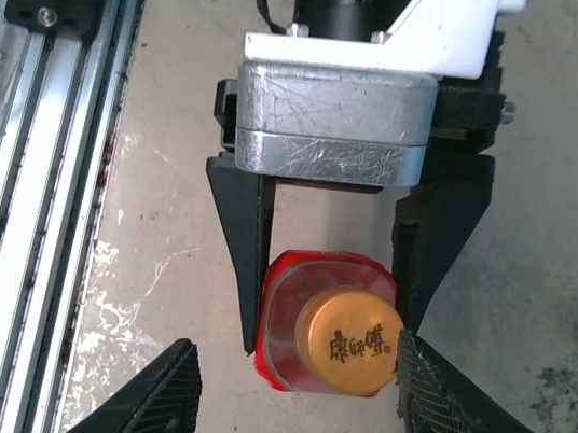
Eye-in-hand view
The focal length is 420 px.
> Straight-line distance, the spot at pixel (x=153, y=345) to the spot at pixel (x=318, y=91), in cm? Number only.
28.4
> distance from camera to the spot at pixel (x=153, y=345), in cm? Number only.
31.8
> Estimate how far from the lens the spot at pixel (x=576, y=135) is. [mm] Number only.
408
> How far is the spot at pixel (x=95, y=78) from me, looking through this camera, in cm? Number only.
35.4
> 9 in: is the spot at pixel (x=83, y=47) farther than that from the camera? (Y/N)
Y
